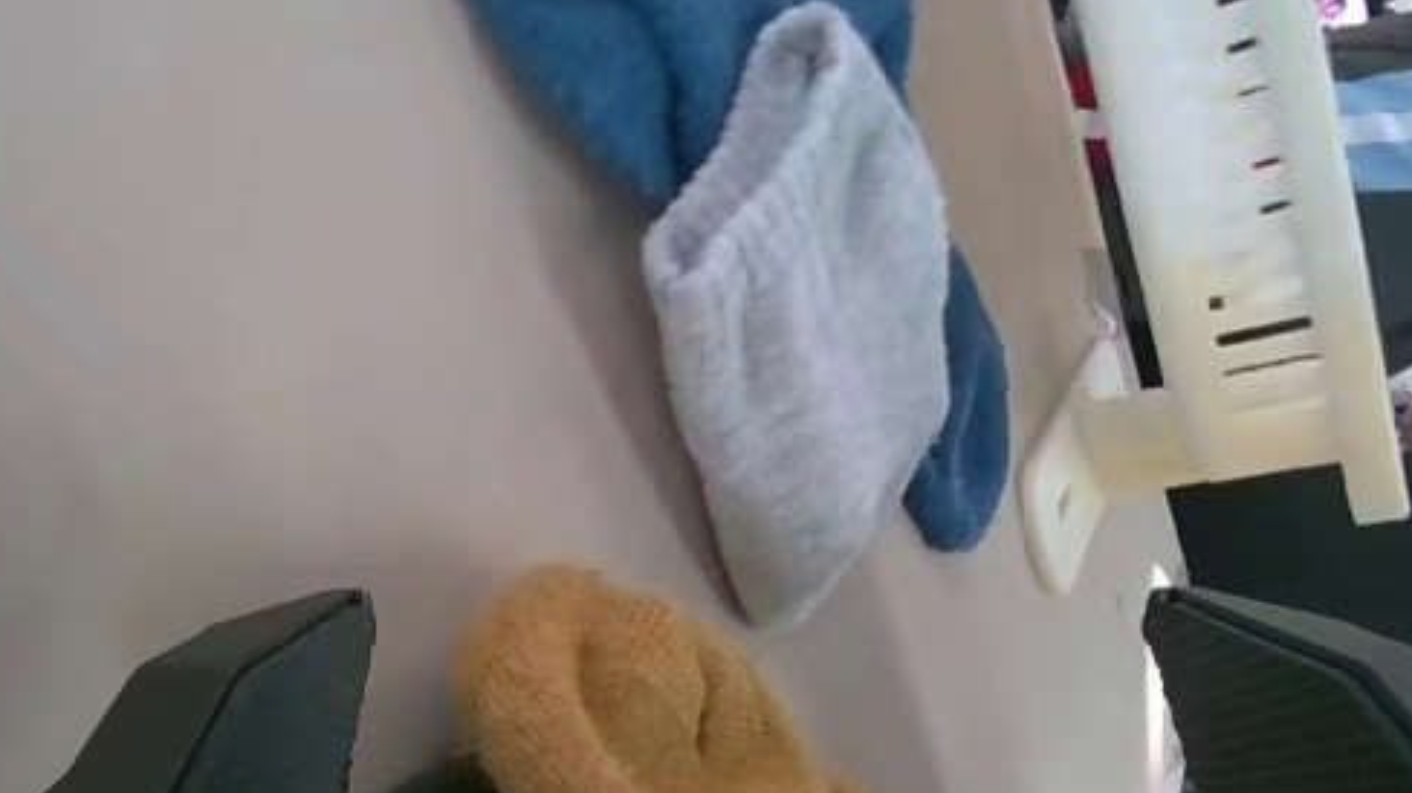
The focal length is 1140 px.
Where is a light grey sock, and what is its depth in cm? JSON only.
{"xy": [791, 261], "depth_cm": 19.3}
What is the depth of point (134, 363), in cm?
11.5
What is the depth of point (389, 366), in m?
0.144
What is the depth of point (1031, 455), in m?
0.386
